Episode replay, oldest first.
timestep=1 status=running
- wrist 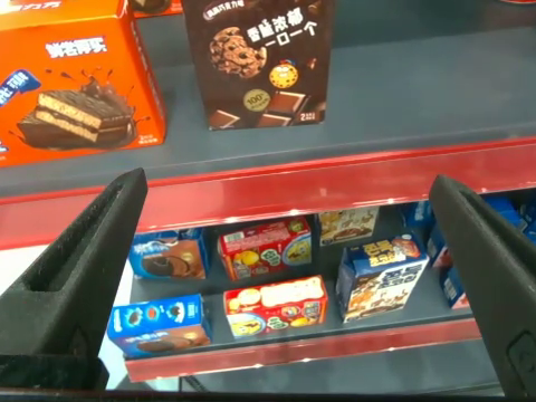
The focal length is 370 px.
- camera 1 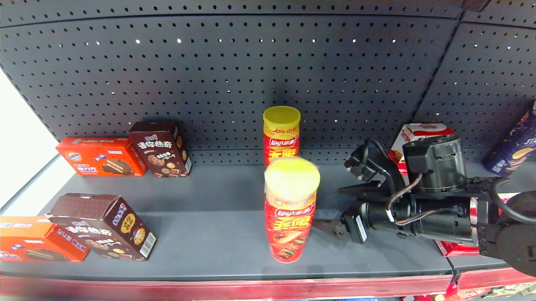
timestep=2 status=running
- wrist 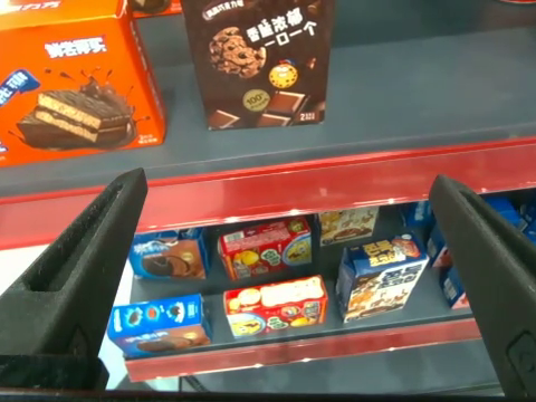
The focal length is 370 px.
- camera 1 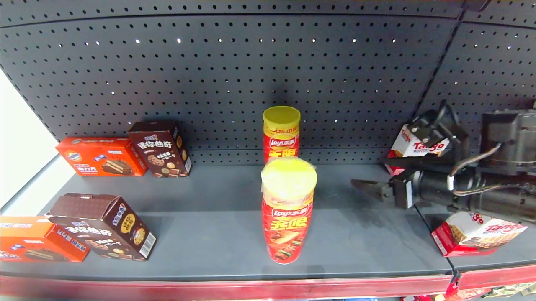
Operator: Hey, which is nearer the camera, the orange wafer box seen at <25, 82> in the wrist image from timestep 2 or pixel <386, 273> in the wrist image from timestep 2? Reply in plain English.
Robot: The orange wafer box seen at <25, 82> in the wrist image from timestep 2 sits closer.
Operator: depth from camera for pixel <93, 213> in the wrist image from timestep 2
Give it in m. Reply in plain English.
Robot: Maybe 0.099 meters.
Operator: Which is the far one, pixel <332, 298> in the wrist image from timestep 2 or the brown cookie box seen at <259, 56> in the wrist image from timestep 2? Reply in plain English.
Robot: That's pixel <332, 298> in the wrist image from timestep 2.
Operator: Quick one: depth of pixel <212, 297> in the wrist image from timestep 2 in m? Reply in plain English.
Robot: 0.576 meters, roughly.
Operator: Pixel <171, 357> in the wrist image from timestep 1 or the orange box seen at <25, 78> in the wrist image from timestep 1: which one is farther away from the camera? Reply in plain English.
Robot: Pixel <171, 357> in the wrist image from timestep 1 is farther.
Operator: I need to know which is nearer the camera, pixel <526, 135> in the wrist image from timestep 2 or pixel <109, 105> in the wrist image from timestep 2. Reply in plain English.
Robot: I'd say pixel <109, 105> in the wrist image from timestep 2.
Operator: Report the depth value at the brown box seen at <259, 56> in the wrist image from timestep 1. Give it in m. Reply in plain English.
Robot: Looks like 0.214 meters.
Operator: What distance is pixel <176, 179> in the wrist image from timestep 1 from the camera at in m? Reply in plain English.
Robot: It's about 0.240 meters away.
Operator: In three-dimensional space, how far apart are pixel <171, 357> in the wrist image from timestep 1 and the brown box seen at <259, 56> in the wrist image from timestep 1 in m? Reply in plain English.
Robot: The distance is about 0.451 meters.
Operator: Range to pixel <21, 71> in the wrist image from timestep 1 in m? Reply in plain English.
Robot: Roughly 0.200 meters.
